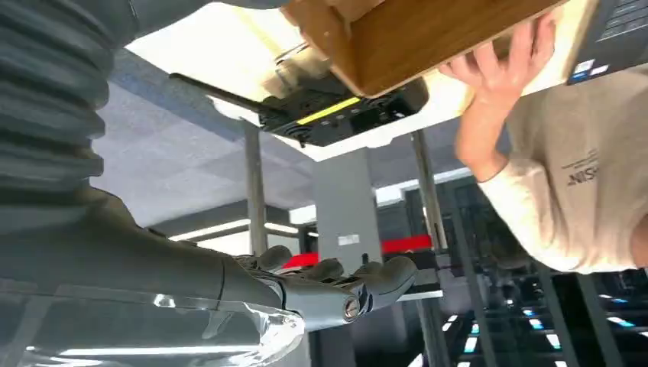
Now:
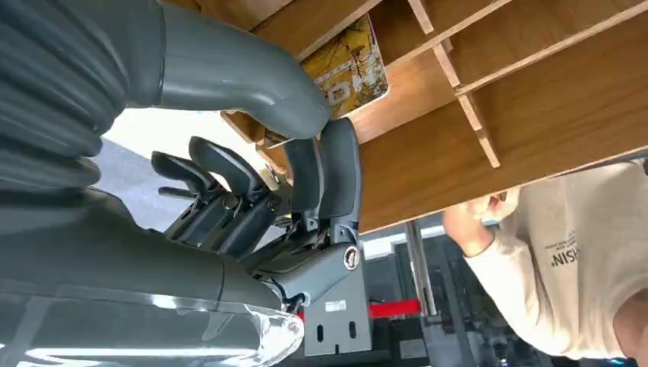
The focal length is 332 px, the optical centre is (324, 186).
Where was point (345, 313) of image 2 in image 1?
[358, 246]
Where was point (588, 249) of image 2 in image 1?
[608, 167]
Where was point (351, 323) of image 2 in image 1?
[365, 254]
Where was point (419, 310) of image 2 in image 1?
[430, 244]
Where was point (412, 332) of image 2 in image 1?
[423, 263]
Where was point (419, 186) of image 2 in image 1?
[442, 32]
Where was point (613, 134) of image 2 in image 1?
out of view
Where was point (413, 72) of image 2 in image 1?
out of view
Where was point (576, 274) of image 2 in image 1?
[594, 191]
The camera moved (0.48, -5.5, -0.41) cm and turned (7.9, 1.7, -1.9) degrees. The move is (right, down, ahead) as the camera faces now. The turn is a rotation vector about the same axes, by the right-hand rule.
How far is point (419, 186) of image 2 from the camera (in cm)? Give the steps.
Match in image 1: (442, 32)
Lens distortion: small
Corrected for the turn = (442, 32) rotated by (-7.9, -1.7, 1.9) degrees = (429, 89)
Disparity in y = 89 - 186 = -97 px
Pixels from centre = 89 - 186 = -97 px
Depth = (focal length * move down - pixels from centre * move ahead) / disparity = (332 * (-5.5) - (-97) * (-0.41)) / (-97) = (-1826 - 39.77) / (-97) = -1865.77 / (-97) = 19.2 cm
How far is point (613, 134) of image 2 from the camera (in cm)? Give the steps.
Match in image 1: out of view, so can't triangulate
Estimated depth: about 14.0 cm
